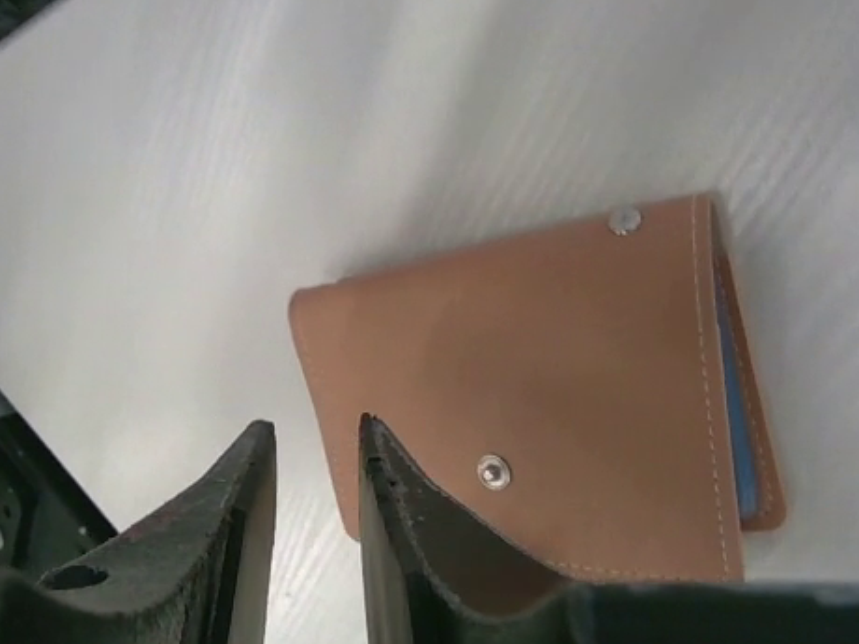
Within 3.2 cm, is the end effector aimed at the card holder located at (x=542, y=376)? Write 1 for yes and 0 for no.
0
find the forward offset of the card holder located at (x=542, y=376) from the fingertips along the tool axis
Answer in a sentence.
The axial distance from the jaws to the card holder located at (x=542, y=376) is 20 mm.
